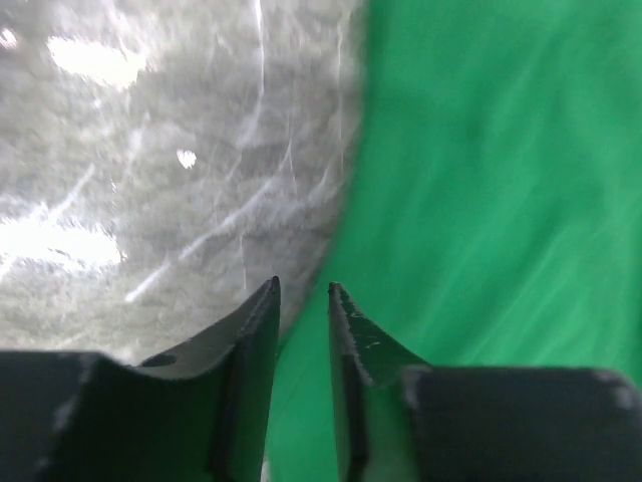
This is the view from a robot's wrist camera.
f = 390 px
Measured against the claw, the green cloth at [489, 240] lies right.
For the fingertips to be even with the green cloth, the arm must advance 3 centimeters.
